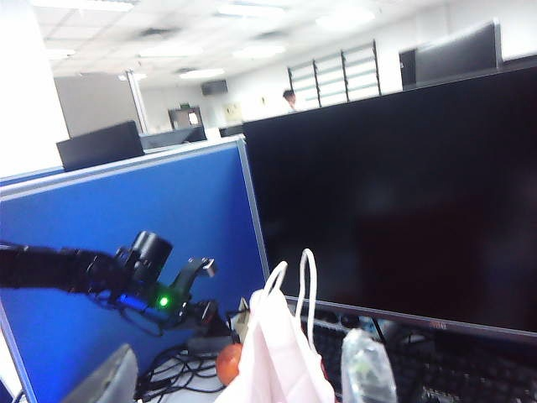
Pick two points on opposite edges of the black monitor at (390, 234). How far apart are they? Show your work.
True span ≈ 35.4 cm
Endpoints: (390, 95), (390, 318)
Span in the image = 318 − 95 = 223 px
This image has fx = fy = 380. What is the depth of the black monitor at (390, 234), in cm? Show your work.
Depth = focal length × true span / span in the image = 380 × 35.4 / 223 = 60.3 cm
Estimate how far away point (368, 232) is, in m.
0.61
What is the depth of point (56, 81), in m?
2.94
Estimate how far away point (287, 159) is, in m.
0.66
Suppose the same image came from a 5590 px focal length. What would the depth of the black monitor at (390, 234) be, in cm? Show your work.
Depth = focal length × true span / span in the image = 5590 × 35.4 / 223 = 887.4 cm
